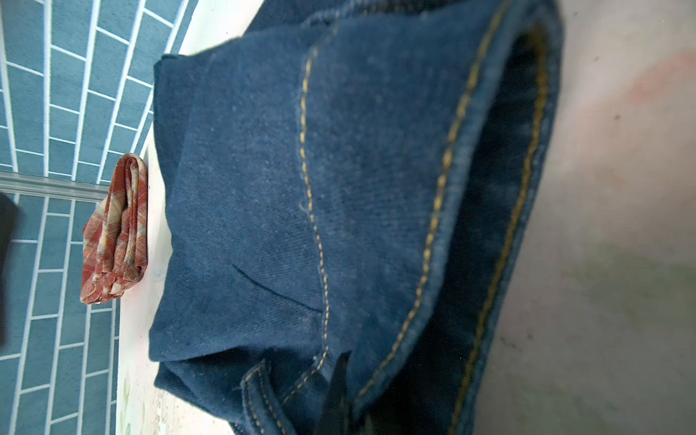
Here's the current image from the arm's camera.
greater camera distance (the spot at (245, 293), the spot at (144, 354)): the spot at (144, 354)
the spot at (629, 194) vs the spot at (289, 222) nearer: the spot at (629, 194)
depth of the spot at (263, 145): 9.2cm
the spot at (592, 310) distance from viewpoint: 6.5cm
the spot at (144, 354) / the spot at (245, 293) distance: 39.8cm
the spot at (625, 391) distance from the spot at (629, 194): 4.6cm
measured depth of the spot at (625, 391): 6.0cm
